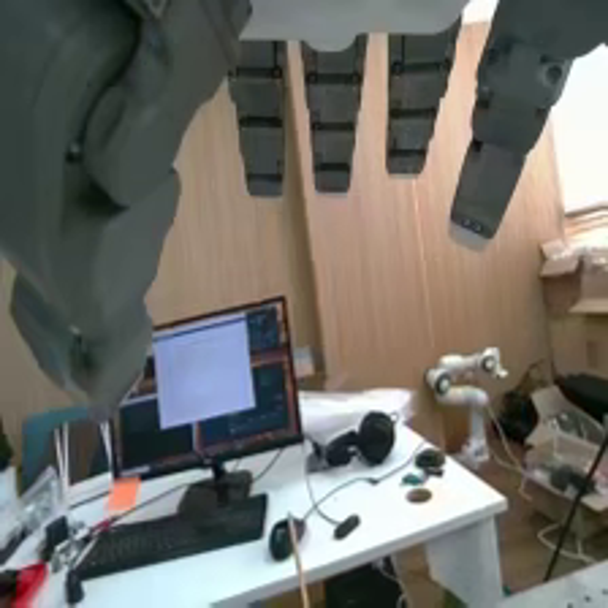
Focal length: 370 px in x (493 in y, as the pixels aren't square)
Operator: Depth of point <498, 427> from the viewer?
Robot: about 9.8 ft
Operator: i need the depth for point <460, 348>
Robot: about 9.6 ft
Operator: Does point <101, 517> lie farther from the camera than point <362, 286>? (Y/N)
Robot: N
